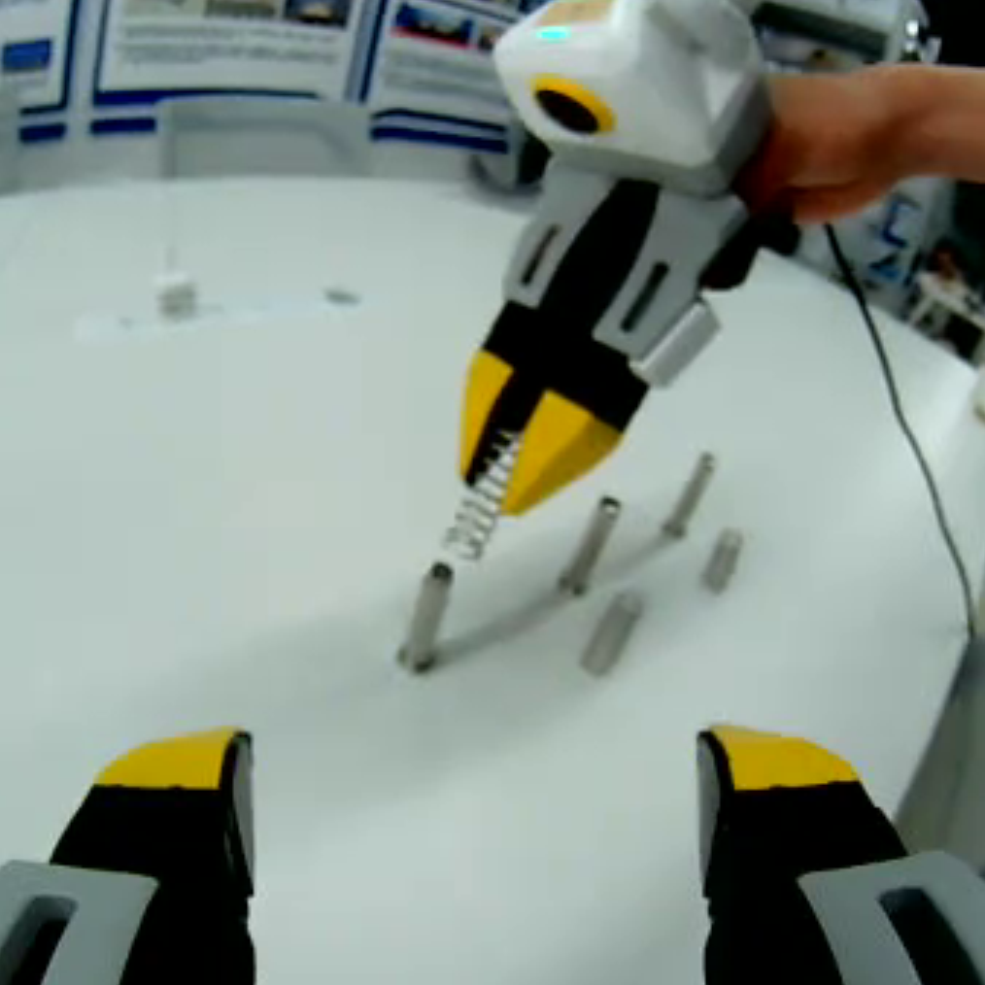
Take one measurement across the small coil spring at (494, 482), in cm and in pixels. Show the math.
True span ≈ 5.0 cm
Opposite edges: (458, 555), (518, 435)
Span in pixels = sqrt((518 - 458)^2 + (555 - 435)^2) = 134 px
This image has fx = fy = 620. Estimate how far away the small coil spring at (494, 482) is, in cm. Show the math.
Distance = focal length * true span / span in pixels = 620 * 5.0 / 134 = 23.1 cm
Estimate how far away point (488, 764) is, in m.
0.225
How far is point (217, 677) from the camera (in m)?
0.230
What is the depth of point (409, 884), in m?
0.176
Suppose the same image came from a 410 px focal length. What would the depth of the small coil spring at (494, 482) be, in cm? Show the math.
Distance = focal length * true span / span in pixels = 410 * 5.0 / 134 = 15.3 cm
